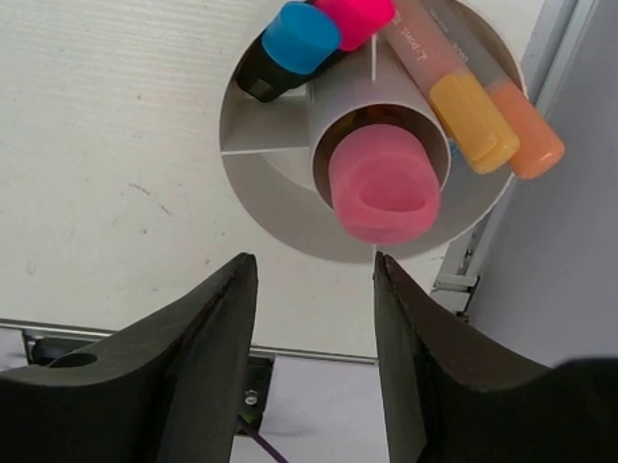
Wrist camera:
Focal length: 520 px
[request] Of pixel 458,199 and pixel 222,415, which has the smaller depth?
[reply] Pixel 222,415
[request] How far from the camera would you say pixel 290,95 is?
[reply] ~0.31 m
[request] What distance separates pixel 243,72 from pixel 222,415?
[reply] ~0.20 m
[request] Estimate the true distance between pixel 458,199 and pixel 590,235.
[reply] ~0.11 m
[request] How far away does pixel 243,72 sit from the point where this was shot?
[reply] ~0.27 m
